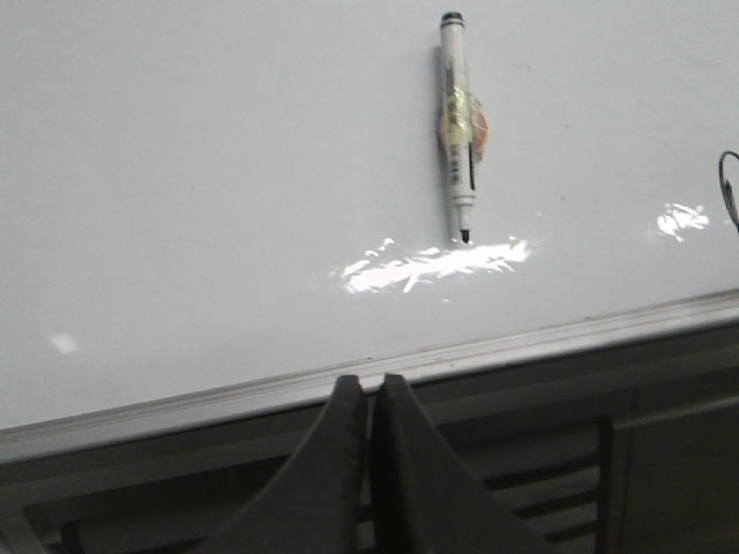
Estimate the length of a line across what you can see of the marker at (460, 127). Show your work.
Real size ≈ 1.8 cm
Edges: (442, 128), (472, 127)
Apparent size = √((472 - 442)² + (128 - 127)²) = 30 px
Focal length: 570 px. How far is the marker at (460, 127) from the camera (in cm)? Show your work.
Depth = focal length × real size / apparent size = 570 × 1.8 / 30 = 34.2 cm
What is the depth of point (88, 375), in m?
0.32
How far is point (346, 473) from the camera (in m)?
0.08
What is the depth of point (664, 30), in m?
0.37
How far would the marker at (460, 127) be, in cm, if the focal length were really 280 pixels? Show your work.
Depth = focal length × real size / apparent size = 280 × 1.8 / 30 = 16.8 cm
